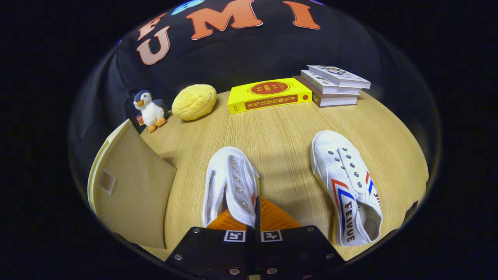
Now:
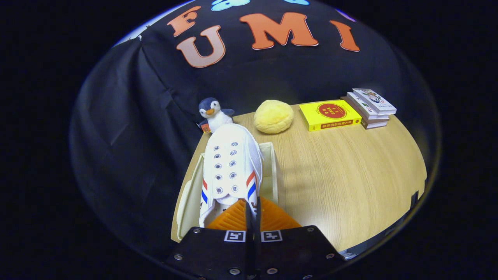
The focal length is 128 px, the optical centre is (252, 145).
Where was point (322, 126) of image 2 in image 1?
[247, 106]
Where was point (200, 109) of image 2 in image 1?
[134, 102]
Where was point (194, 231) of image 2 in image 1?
on the gripper
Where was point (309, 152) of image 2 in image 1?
[216, 139]
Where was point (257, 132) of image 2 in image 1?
[181, 120]
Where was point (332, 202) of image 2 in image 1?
hidden
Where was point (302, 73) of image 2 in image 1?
[243, 55]
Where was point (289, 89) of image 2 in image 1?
[230, 74]
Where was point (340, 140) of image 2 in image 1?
[269, 122]
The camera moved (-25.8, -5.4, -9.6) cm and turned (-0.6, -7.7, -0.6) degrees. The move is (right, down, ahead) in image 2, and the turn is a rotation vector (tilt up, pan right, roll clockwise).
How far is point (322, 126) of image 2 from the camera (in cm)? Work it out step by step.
In image 1: (247, 106)
Lens distortion: too large to triangulate
Estimated depth ≈ 48.3 cm
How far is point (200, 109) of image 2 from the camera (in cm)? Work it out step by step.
In image 1: (134, 102)
Lens distortion: too large to triangulate
Estimated depth ≈ 52.5 cm
